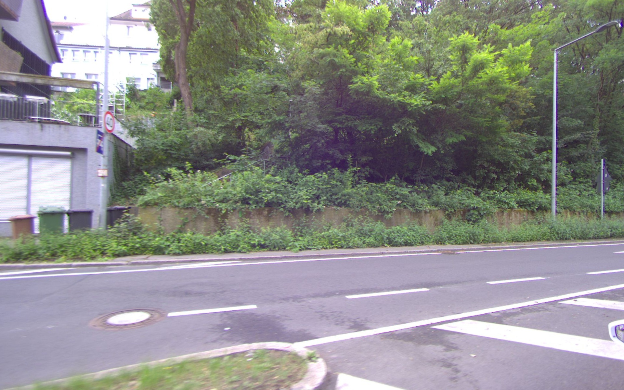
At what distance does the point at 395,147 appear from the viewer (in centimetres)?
1455

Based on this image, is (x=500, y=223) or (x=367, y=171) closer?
(x=500, y=223)

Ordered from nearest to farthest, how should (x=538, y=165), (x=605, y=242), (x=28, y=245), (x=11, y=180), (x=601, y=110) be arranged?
(x=28, y=245), (x=11, y=180), (x=605, y=242), (x=538, y=165), (x=601, y=110)

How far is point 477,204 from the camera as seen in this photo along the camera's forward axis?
12671 mm

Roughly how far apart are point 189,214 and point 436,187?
11.3m

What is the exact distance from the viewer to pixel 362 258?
8.49m

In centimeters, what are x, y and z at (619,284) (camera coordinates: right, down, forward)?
(580, 158, 608)

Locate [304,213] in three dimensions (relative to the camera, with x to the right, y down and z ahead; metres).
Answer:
(-0.33, 0.50, 10.69)

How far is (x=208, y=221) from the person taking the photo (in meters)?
9.57

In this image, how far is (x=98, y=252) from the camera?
8113mm

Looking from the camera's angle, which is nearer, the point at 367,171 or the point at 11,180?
the point at 11,180

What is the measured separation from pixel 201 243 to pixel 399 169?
1022 cm

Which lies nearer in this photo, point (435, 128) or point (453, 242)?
point (453, 242)

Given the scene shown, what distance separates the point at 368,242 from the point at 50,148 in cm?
1158

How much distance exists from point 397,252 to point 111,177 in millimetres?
11486

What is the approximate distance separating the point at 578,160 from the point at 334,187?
50.7 feet

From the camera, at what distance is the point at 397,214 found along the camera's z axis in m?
12.0

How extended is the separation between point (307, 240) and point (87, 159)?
336 inches

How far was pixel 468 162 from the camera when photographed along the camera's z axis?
16.4 m

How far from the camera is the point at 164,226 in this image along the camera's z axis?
911 centimetres

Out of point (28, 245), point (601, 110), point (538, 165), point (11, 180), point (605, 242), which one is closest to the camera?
point (28, 245)

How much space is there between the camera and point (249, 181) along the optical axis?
10362 mm

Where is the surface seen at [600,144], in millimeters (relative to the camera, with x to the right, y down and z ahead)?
(16102, -2853, 17989)
